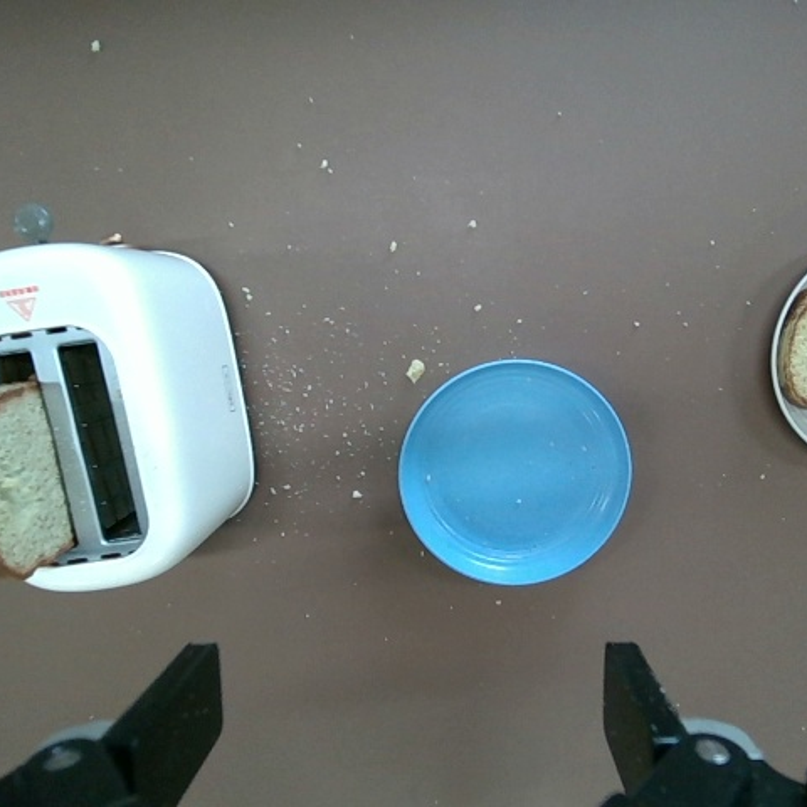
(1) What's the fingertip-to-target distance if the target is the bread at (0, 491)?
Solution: Around 31.2 cm.
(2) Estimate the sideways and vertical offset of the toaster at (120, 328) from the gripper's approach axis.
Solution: Left by 19.4 cm and up by 9.1 cm.
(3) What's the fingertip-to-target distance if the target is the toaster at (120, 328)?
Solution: Around 32.0 cm.
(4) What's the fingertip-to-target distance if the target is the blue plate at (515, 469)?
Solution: Around 41.3 cm.
